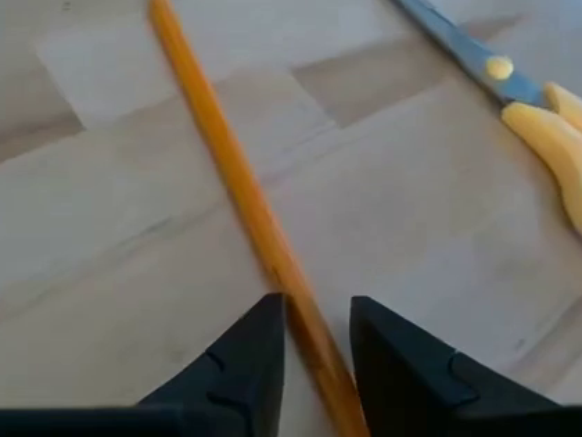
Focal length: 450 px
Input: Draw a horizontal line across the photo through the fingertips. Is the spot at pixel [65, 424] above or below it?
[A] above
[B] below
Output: B
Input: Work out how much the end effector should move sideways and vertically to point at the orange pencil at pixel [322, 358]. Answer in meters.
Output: 0.001 meters left / 0.009 meters down.
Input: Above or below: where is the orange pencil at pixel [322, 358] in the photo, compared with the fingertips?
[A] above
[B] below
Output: B
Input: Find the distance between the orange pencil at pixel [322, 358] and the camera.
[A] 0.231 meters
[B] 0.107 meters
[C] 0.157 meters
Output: B
